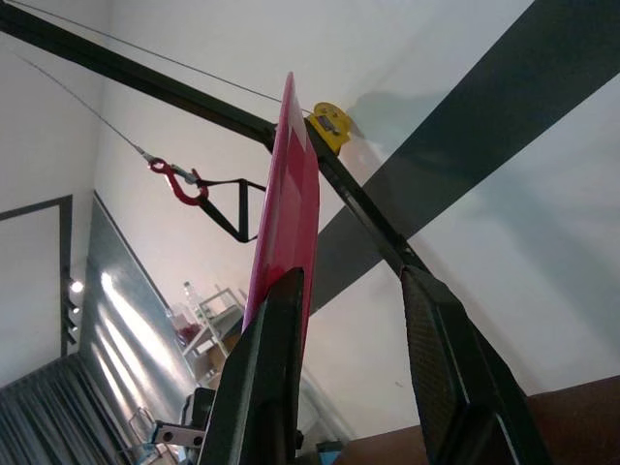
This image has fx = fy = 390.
* **depth at the spot at column 451, row 400:** 0.067 metres.
* **camera-to-spot at column 443, row 333 distance:** 0.076 metres.
* **sensor-to-spot at column 263, row 272 distance:** 0.106 metres.
* **distance from the spot at column 287, row 303 to the spot at column 263, row 272:** 0.019 metres.
* **distance camera to the spot at column 248, row 382:** 0.068 metres.
